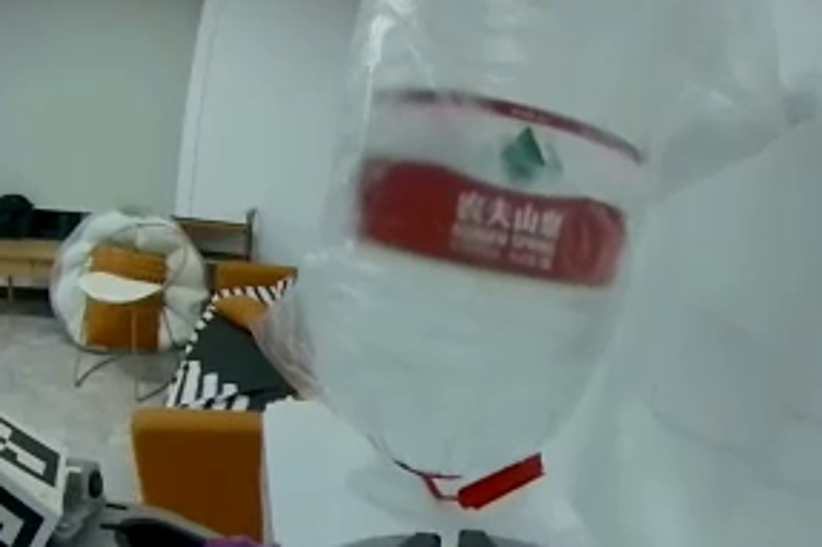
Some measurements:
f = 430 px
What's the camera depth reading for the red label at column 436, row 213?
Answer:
26.1 cm
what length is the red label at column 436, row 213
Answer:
18.7 cm
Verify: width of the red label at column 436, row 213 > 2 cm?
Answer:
yes
